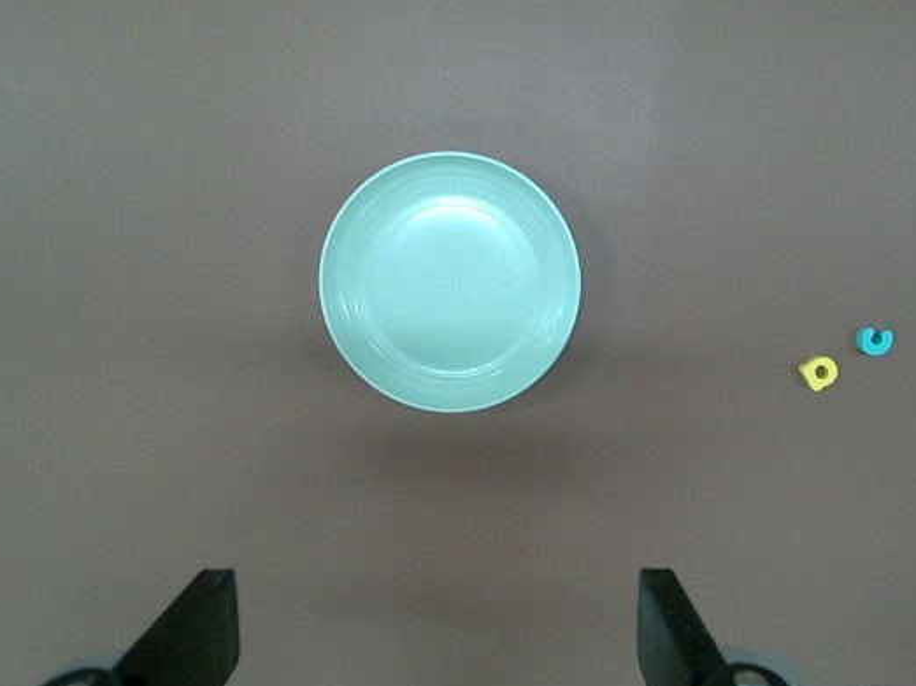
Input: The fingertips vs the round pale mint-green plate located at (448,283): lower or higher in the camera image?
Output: In the camera image, the fingertips appear lower than the round pale mint-green plate located at (448,283).
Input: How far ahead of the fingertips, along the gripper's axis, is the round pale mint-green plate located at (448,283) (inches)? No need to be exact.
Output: 15 inches in the pointing direction.
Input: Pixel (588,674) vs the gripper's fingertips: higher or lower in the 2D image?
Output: In the 2D image, pixel (588,674) appears lower than the gripper's fingertips.
